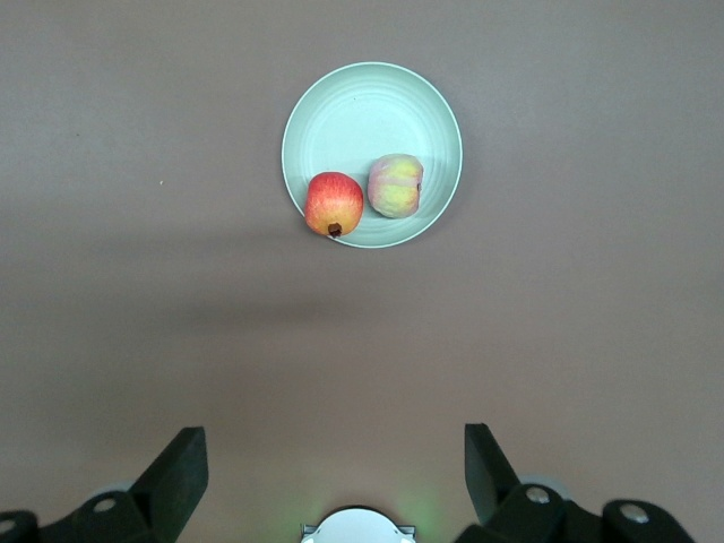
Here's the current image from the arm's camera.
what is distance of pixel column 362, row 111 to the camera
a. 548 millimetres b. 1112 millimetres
a.
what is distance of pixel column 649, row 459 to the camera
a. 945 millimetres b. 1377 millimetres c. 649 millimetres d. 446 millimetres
c.
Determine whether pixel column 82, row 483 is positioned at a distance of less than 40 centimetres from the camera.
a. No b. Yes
a.
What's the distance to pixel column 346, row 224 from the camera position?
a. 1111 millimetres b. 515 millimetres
b.
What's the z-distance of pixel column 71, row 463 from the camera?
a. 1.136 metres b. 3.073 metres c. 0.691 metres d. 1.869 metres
c.
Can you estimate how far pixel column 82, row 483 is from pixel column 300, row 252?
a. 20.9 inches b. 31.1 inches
a.
